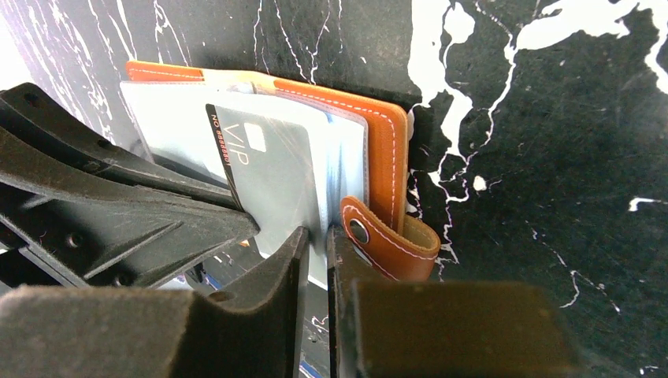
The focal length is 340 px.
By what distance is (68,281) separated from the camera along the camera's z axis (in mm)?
153

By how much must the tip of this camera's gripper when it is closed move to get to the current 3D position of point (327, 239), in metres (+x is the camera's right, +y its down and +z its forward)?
(0.005, 0.001, -0.011)

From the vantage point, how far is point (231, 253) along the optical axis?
0.884 feet

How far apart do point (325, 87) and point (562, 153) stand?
0.238ft

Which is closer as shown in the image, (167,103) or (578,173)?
(578,173)

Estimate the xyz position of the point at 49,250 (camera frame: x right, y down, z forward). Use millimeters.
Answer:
(-121, 24, 143)

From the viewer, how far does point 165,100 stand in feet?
0.501

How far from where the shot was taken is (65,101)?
15.79 inches

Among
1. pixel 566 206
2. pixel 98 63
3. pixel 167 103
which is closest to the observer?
pixel 566 206

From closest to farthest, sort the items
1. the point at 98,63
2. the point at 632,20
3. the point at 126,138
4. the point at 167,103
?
1. the point at 632,20
2. the point at 167,103
3. the point at 98,63
4. the point at 126,138

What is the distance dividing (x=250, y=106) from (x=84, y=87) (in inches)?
11.42

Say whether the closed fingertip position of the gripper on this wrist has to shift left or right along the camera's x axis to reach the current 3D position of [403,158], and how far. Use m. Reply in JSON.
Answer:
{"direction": "right", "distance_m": 0.029}

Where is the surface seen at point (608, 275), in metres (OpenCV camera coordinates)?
(0.071, 0.021, 0.087)

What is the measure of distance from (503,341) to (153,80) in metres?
0.176

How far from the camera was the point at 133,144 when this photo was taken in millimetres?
302

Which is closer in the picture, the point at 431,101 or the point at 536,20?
the point at 536,20

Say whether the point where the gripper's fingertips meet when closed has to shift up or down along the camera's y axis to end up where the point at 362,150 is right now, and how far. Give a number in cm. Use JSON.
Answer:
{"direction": "up", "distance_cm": 3.1}

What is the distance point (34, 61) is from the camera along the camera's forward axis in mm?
410

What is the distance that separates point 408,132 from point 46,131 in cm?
15.3

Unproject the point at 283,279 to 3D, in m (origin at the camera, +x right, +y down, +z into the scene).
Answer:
(-0.013, 0.022, 0.085)

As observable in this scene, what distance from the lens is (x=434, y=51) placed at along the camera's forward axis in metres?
0.090

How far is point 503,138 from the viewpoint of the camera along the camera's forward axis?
0.291 feet

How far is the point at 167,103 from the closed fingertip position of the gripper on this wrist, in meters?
0.089

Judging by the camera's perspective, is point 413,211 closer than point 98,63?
Yes

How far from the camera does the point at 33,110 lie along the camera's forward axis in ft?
0.483

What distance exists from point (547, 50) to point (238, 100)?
0.102m

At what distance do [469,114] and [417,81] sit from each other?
17 mm
